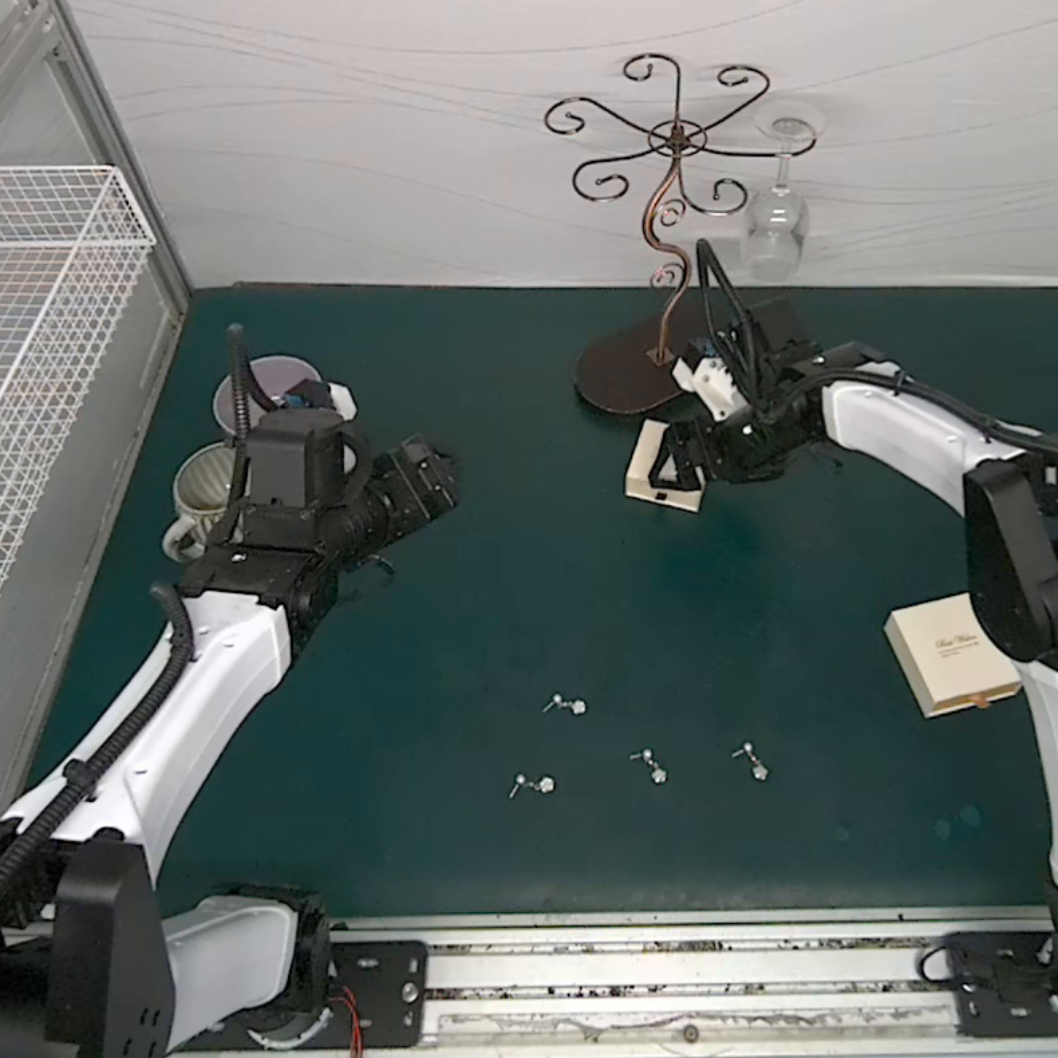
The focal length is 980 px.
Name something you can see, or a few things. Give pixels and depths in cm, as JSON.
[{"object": "aluminium front base rail", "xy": [849, 990], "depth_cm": 76.7}, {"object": "white wire basket", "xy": [3, 304], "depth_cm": 78.3}, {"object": "clear wine glass", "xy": [777, 221], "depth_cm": 98.3}, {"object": "bronze scroll stand rod", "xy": [682, 287], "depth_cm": 108.4}]
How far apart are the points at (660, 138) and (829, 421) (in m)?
0.34
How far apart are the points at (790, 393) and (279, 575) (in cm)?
41.5
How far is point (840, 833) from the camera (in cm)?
83.2
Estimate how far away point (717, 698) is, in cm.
90.4
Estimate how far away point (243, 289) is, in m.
1.25
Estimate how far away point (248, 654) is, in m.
0.55
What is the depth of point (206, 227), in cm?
117.9
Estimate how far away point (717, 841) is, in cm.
84.1
